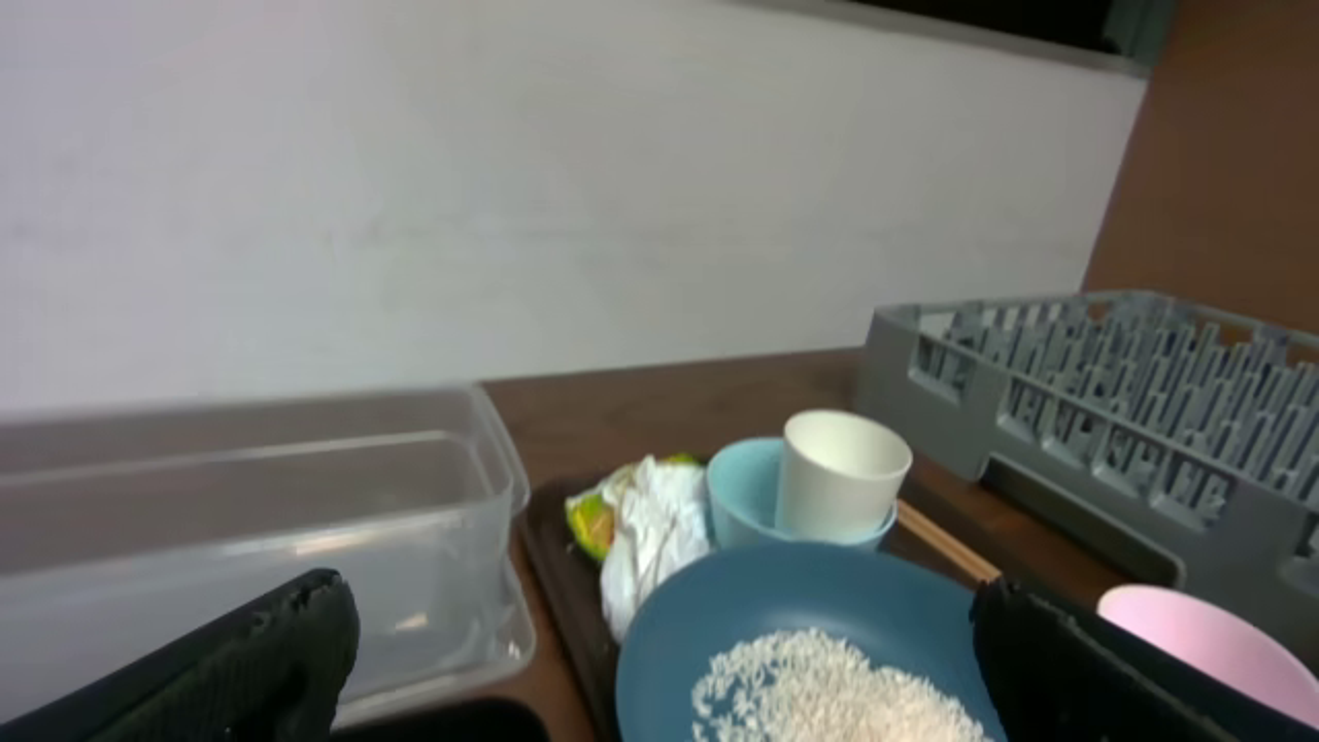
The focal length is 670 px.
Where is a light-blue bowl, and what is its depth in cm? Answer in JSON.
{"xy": [738, 473], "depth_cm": 46.4}
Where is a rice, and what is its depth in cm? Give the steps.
Position in the image: (794, 683)
Edge pixels: (695, 685), (930, 685)
Span in pixels = 930 − 695 = 235 px
True span ≈ 12.0 cm
Distance = focal length × true span / span in pixels = 670 × 12.0 / 235 = 34.2 cm
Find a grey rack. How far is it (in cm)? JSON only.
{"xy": [1184, 452], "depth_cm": 40.9}
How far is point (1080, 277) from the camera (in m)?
1.014
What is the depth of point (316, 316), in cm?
56.1
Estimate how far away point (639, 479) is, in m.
0.435
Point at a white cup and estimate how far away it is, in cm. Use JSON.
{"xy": [846, 454], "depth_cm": 42.6}
